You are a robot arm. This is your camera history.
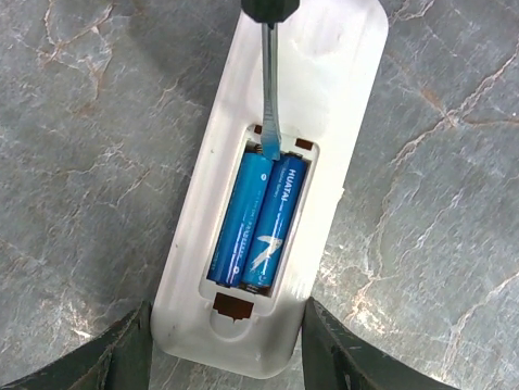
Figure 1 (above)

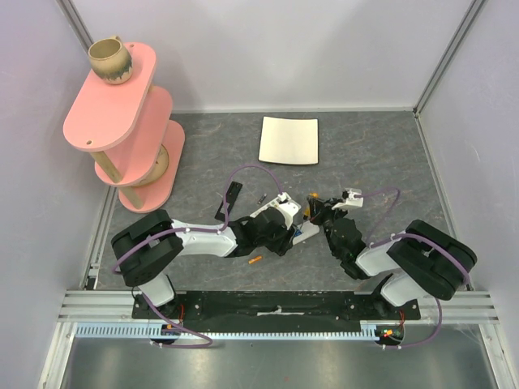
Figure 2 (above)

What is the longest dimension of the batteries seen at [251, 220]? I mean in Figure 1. 0.041 metres
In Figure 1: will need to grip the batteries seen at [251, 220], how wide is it 0.022 metres
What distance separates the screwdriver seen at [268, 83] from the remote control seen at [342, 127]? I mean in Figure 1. 0.031 metres
